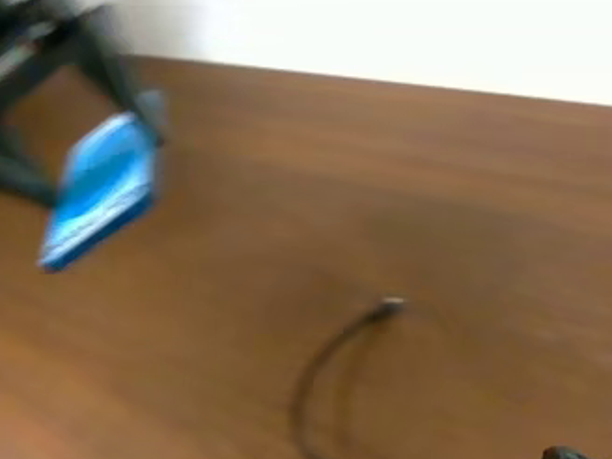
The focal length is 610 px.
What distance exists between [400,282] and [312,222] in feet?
0.349

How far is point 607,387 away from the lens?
0.389 m

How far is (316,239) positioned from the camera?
0.531 m

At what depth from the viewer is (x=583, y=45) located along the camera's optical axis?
20.99 inches

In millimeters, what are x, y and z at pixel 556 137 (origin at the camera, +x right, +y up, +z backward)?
(216, 79, -550)

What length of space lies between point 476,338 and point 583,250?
107 millimetres

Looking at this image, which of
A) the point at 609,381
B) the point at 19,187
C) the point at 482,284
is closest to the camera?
the point at 19,187

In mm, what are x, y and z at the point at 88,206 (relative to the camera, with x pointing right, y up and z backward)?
(-124, 13, -337)

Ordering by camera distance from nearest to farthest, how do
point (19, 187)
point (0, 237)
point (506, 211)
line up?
point (19, 187) < point (506, 211) < point (0, 237)

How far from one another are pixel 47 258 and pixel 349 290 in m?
0.245

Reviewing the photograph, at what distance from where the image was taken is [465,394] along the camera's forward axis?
40.5 centimetres

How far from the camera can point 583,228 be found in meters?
0.477

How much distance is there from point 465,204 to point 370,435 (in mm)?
217

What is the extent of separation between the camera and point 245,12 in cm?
69.2

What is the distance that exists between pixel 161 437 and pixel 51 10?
29.7cm

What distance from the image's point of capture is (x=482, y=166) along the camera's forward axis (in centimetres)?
54.6

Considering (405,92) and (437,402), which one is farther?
(405,92)

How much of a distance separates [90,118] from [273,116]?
267mm

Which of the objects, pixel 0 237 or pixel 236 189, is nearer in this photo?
pixel 236 189

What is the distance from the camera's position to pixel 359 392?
42.2cm

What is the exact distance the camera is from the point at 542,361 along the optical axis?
0.409m

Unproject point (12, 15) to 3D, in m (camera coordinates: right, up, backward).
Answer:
(-0.150, 0.109, -0.298)

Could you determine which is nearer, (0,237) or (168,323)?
(168,323)
